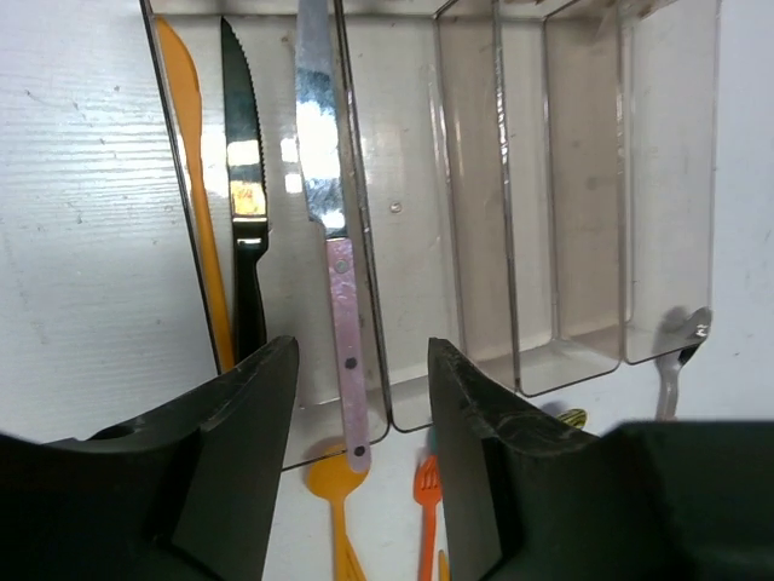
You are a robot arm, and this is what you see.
- the black-handled knife near (243, 127) sideways correction: 7 centimetres to the left
- lateral correction for the orange utensil near (426, 481): 4 centimetres to the right
